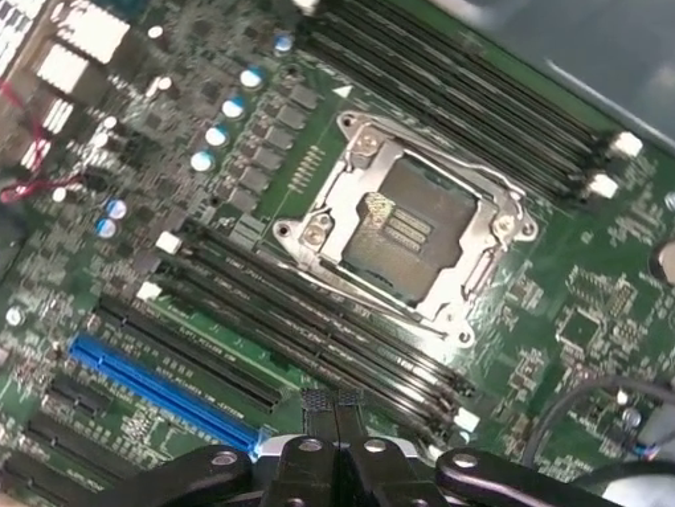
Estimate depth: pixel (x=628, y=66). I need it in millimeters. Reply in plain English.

Seen from the camera, pixel (x=628, y=66) lies at a depth of 205 millimetres.

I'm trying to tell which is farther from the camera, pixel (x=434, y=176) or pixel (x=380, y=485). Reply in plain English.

Checking pixel (x=434, y=176) against pixel (x=380, y=485), the farther from the camera turns out to be pixel (x=434, y=176).

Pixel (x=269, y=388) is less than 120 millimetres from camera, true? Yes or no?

No

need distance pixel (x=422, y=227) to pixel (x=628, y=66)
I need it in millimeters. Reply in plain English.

Going straight from pixel (x=422, y=227) to pixel (x=628, y=66) covers 100 millimetres.

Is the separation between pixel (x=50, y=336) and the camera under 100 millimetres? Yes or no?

No

